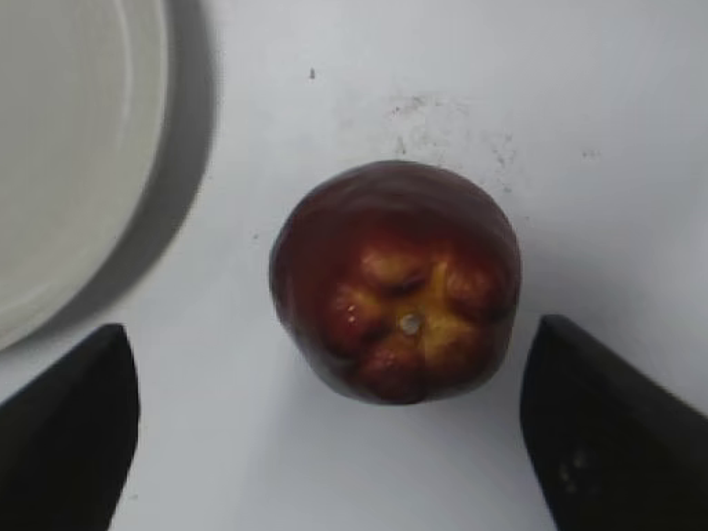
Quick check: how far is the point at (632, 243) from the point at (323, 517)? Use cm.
9.6
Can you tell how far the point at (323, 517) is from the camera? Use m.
0.166
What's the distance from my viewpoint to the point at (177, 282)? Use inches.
6.2
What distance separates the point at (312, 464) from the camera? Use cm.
16.4
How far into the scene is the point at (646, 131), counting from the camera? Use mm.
147
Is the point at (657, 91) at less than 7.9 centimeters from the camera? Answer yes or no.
No
